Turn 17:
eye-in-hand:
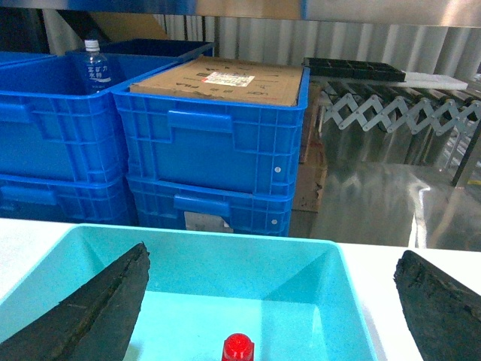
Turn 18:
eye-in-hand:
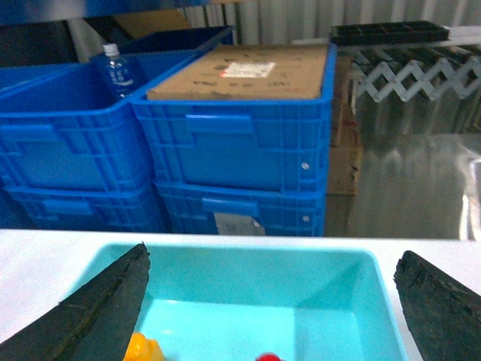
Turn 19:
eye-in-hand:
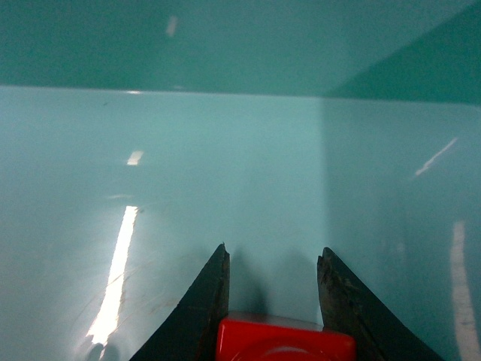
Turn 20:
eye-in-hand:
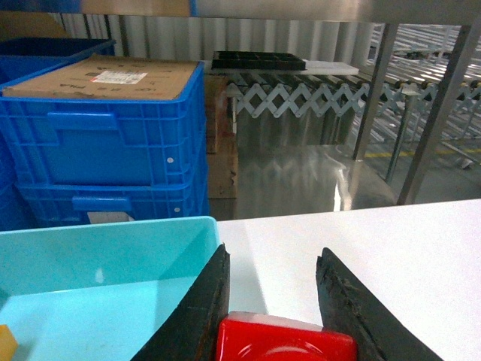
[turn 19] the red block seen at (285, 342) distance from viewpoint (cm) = 7.1
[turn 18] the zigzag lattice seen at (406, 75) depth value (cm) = 121.8
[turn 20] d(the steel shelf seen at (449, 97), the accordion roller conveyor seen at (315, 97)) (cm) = 66.8
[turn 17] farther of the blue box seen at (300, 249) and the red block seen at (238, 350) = blue box
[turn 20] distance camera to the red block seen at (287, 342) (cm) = 7.0
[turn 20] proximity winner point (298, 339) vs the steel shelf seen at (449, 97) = point (298, 339)
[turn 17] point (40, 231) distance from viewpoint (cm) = 50.3
